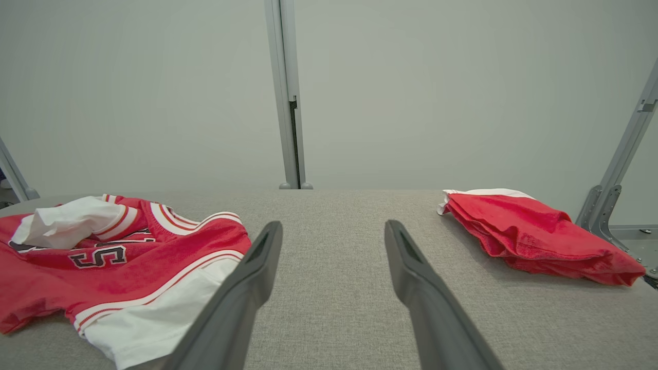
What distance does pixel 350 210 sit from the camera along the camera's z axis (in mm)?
398

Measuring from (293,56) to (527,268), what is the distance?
0.691m

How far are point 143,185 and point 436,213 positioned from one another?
3.086ft

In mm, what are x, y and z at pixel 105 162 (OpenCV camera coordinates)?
(-751, -147, 840)

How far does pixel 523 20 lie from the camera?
605 mm

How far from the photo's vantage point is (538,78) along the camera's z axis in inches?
25.97

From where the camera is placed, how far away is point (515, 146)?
743 mm

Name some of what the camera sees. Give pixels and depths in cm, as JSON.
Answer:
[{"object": "metal bracket", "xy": [606, 211], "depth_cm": 80.1}, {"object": "folded red garment", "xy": [534, 233], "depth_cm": 24.6}]

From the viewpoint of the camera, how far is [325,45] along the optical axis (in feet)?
2.155

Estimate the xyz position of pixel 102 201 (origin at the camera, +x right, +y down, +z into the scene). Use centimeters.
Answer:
(-27.4, -0.5, 30.2)

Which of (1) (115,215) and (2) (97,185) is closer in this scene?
(1) (115,215)

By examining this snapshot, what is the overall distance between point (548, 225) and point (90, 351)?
0.499m

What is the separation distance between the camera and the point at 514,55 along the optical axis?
2.100 feet

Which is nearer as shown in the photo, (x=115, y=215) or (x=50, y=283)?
(x=50, y=283)

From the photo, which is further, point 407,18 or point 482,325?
point 407,18

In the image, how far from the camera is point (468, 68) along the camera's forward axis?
0.661m

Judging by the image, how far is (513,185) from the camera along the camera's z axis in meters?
0.794

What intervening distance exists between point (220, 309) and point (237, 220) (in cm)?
25.8
